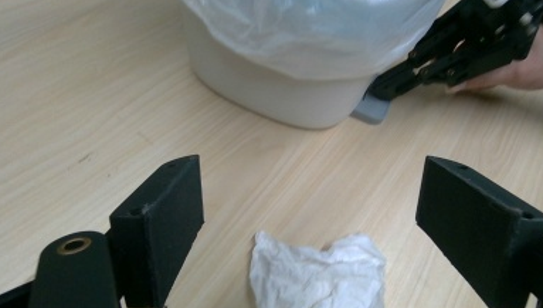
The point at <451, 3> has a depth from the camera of 46.7 cm.
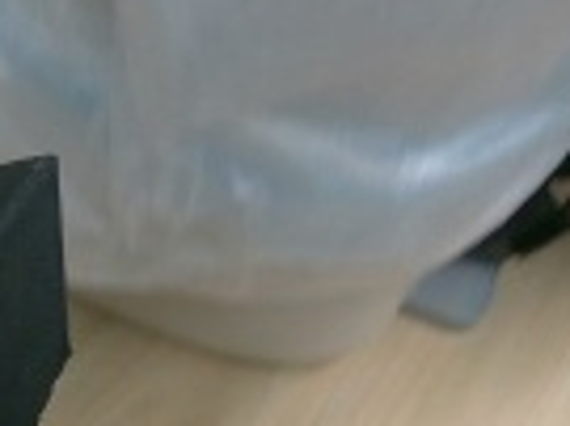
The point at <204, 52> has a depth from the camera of 16.3 cm.
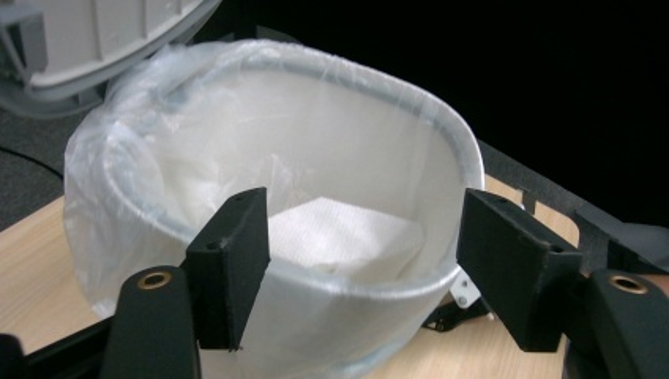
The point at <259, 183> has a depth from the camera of 30.9 cm.
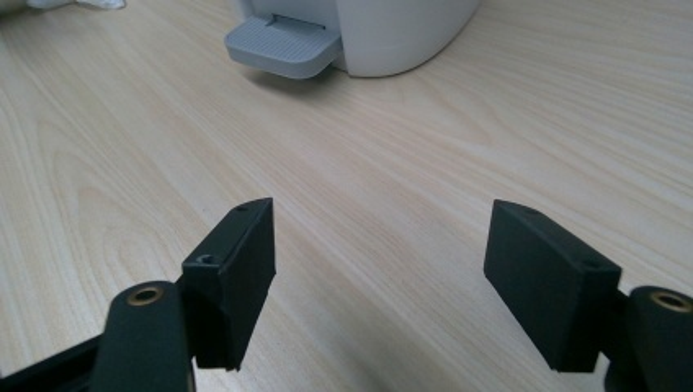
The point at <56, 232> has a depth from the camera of 17.9 cm.
